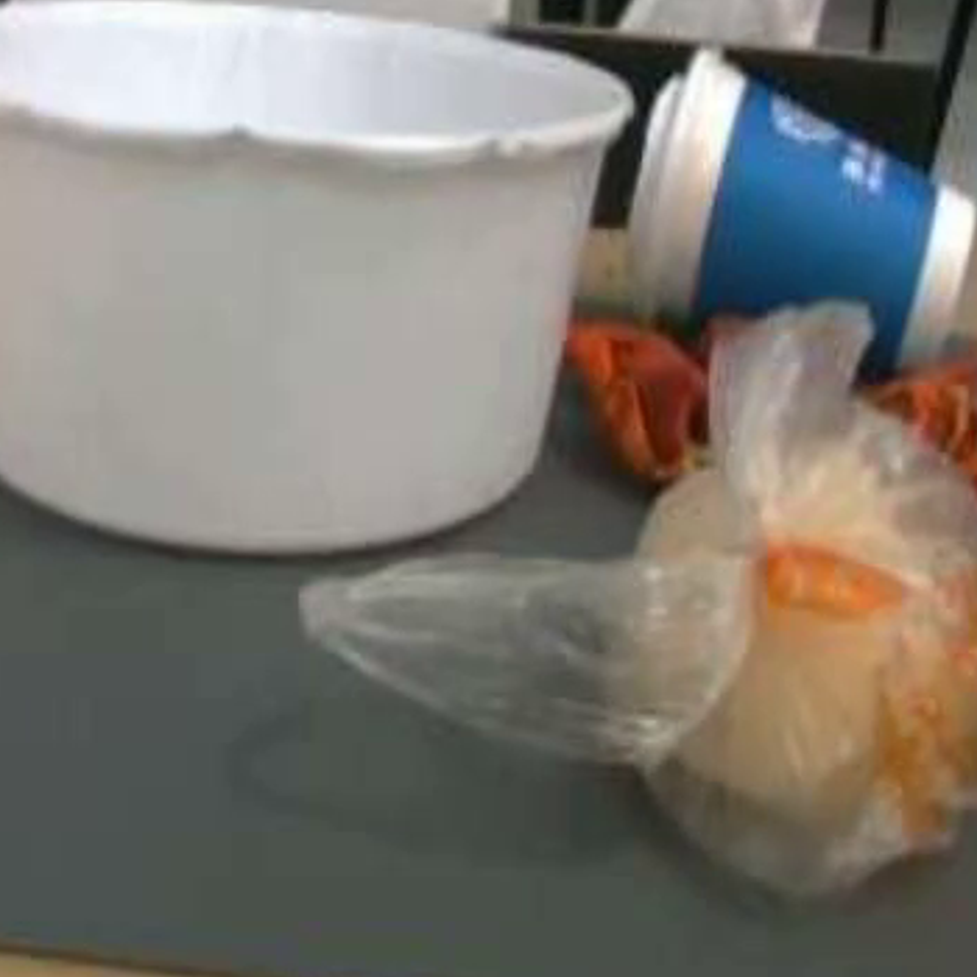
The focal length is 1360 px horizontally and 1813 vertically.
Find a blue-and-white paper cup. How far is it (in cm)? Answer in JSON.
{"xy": [771, 207], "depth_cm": 52.8}
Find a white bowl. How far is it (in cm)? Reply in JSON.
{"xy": [258, 249], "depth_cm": 34.1}
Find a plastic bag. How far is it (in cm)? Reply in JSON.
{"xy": [799, 662], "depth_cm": 26.3}
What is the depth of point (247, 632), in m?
0.344
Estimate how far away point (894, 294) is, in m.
0.526
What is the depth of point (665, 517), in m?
0.301
